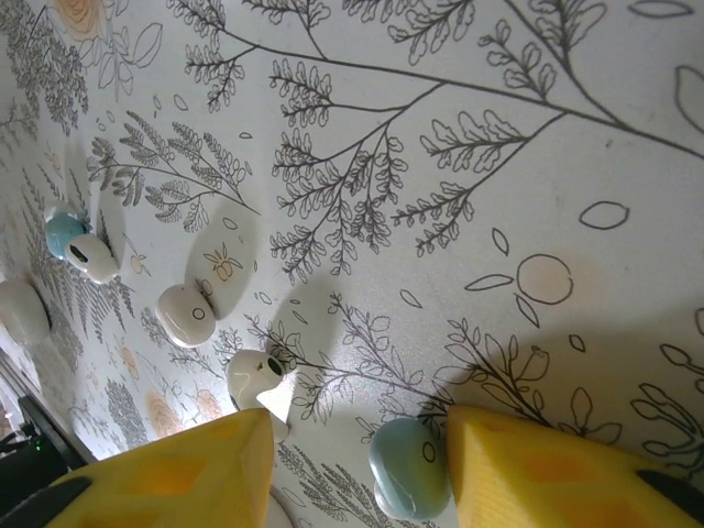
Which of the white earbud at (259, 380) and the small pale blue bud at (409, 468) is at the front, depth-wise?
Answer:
small pale blue bud
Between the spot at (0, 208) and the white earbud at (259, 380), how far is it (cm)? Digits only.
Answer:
28.9
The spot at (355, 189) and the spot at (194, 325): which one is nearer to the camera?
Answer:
spot at (355, 189)
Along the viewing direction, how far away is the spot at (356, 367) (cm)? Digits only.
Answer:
10.7
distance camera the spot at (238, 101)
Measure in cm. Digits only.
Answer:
10.6
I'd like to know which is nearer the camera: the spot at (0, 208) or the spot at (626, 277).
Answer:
spot at (626, 277)
